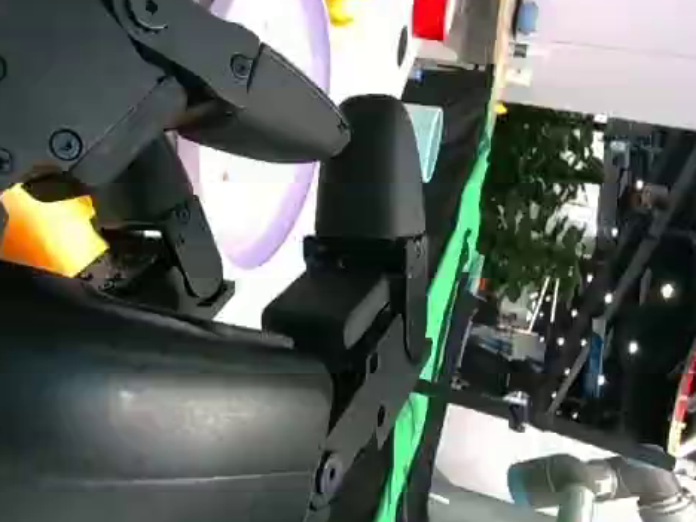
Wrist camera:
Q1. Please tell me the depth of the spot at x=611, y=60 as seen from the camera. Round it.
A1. 2.3 m.

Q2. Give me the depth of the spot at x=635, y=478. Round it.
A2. 1.5 m.

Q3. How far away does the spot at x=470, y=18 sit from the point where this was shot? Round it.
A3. 2.2 m.

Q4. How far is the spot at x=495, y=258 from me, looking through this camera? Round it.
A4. 4.2 m.

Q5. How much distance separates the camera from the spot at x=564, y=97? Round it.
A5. 2.5 m.

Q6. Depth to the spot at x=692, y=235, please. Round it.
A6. 4.4 m.

